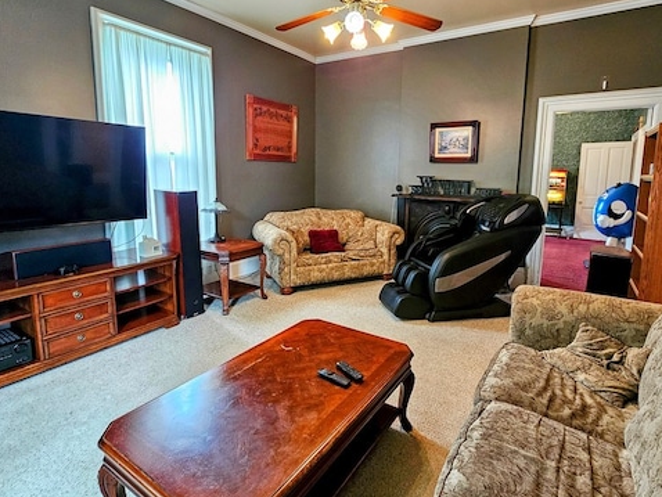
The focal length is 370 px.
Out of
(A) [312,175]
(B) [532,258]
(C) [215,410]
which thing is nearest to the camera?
(C) [215,410]

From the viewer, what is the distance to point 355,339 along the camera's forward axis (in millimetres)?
1888

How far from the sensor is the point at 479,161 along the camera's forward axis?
410cm

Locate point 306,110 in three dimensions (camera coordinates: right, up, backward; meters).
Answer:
(-0.33, 1.96, -5.11)

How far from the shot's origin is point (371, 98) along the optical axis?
15.7ft

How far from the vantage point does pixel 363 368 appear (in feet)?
5.35

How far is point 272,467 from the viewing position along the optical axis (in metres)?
1.14

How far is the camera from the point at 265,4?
3.44m

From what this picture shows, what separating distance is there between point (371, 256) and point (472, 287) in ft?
4.37

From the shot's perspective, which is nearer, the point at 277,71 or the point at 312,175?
the point at 277,71

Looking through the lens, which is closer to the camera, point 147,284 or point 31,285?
point 31,285

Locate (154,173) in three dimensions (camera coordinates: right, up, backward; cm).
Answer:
(-161, 71, -348)

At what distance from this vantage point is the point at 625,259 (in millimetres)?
3103

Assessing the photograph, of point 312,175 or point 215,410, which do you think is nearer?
point 215,410

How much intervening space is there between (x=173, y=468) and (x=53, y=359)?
74.7 inches

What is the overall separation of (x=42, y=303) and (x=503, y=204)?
11.1ft

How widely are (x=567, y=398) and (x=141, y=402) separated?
2109mm

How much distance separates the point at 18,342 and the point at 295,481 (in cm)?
217

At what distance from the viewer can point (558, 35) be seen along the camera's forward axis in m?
3.50

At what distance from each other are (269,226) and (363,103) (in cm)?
220

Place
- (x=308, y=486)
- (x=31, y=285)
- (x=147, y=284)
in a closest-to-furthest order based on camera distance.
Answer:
(x=308, y=486), (x=31, y=285), (x=147, y=284)

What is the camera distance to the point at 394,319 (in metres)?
3.24

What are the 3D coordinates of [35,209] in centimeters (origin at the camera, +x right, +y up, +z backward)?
(-191, 27, -251)
